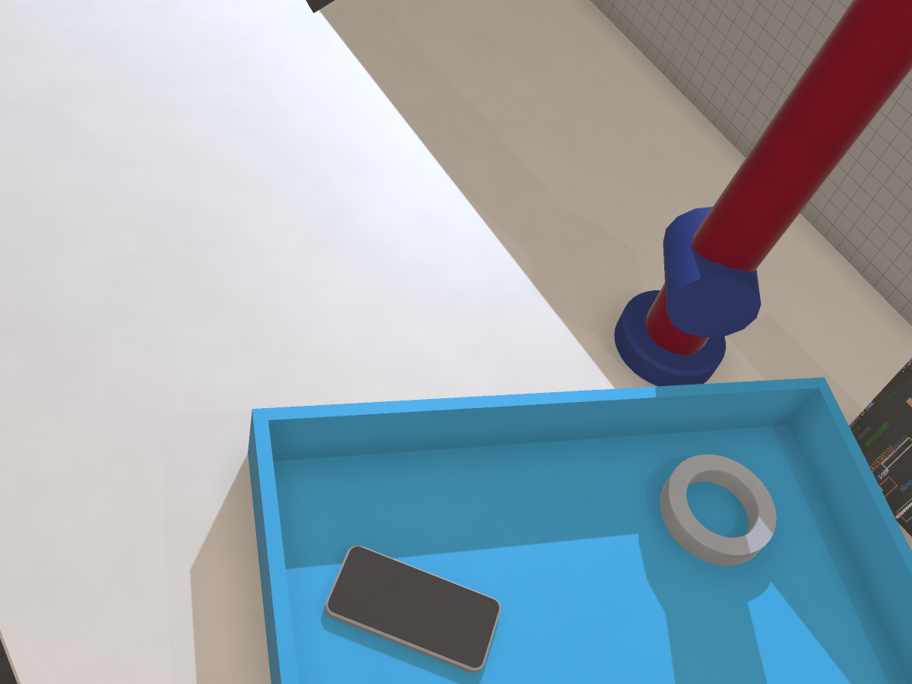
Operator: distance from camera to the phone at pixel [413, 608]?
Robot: 90.1 centimetres
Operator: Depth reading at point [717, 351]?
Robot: 113.4 centimetres
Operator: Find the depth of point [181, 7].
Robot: 136.3 centimetres
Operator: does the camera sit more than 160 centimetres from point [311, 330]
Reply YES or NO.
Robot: NO
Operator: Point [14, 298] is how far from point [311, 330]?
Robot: 29.7 centimetres
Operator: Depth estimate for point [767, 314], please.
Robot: 123.8 centimetres
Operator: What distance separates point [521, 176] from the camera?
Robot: 129.8 centimetres
